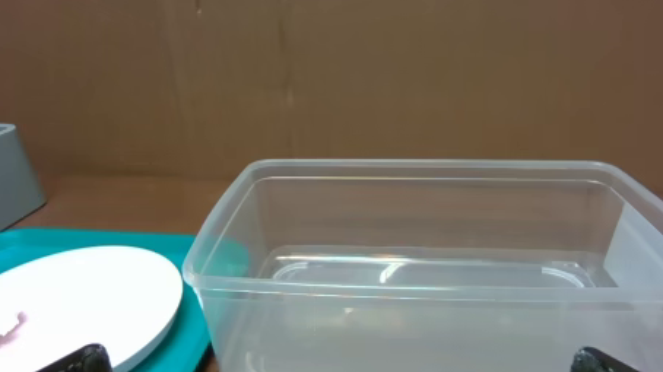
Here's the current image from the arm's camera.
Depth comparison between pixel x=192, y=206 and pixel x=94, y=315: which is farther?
pixel x=192, y=206
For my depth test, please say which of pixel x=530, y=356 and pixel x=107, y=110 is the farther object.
pixel x=107, y=110
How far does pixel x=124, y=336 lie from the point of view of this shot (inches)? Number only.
14.4
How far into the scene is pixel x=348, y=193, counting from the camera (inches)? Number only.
16.9
